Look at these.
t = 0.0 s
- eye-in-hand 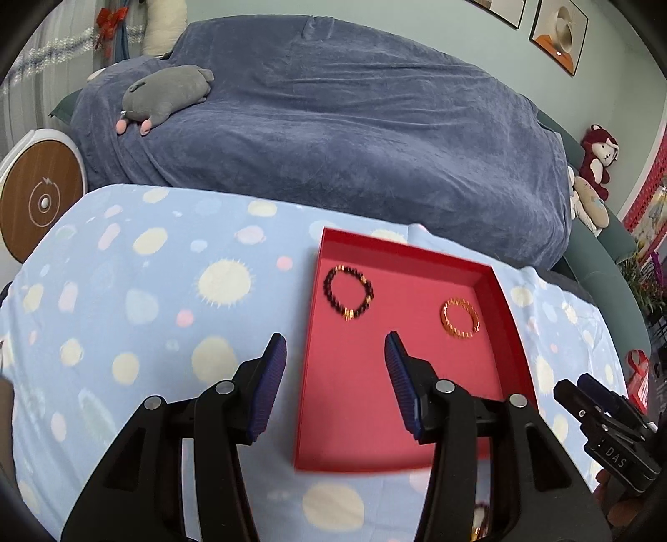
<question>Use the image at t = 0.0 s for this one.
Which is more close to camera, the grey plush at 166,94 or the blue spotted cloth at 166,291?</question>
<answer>blue spotted cloth</answer>
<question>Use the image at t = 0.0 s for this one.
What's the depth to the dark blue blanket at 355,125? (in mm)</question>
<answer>865</answer>
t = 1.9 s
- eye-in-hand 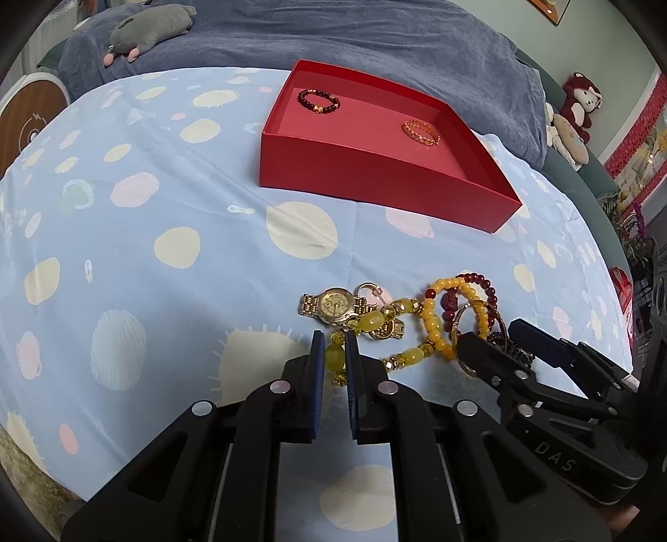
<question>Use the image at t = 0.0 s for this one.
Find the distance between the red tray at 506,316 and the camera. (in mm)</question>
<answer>265</answer>
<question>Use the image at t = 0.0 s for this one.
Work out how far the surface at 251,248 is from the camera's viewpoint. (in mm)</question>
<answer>311</answer>
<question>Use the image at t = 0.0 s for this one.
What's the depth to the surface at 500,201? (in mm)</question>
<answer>799</answer>
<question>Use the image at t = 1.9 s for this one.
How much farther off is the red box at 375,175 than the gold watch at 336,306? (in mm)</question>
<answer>33</answer>
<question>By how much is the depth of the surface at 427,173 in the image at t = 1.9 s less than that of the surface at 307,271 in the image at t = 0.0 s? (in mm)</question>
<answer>129</answer>
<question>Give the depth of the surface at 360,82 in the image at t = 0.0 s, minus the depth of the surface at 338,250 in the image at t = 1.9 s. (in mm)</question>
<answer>708</answer>
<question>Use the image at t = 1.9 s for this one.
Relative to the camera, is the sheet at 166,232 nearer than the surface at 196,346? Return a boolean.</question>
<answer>false</answer>
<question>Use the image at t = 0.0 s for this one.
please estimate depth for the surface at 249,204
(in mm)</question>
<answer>369</answer>
